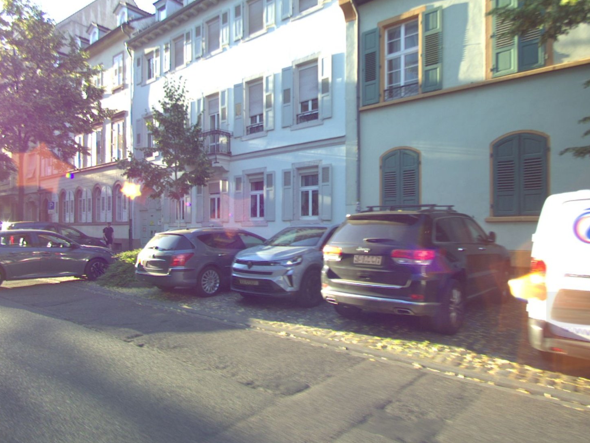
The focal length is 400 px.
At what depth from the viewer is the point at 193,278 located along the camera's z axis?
27.0ft

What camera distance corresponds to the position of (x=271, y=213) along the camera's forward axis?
1578cm

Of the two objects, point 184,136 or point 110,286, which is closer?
point 110,286

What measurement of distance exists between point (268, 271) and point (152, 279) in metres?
2.72

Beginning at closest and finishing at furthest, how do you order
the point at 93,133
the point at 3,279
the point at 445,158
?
the point at 3,279 < the point at 445,158 < the point at 93,133

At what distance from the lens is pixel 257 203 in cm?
1658

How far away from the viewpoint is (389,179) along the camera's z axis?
1280 centimetres

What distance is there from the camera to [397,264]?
17.7ft

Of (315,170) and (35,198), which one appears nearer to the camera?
(315,170)

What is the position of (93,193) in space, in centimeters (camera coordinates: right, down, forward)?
(-1302, -175, 2547)

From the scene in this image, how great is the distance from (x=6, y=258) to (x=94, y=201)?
17.2 metres

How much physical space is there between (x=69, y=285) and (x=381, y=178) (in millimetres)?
9523

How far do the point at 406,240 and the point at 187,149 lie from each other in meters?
7.84

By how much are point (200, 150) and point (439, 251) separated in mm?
9085

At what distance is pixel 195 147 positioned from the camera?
39.0ft

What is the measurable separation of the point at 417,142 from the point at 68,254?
1040 cm

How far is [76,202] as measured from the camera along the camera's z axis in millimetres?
27218

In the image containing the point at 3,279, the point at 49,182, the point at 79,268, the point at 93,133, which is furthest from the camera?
the point at 49,182

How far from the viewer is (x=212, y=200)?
18831mm

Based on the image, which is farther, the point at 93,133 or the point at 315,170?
the point at 93,133

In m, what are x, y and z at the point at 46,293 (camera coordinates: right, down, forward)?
(-5.74, 1.61, 9.06)

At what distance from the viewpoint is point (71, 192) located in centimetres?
2746

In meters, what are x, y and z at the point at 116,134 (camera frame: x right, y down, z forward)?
(-10.64, -5.06, 23.52)
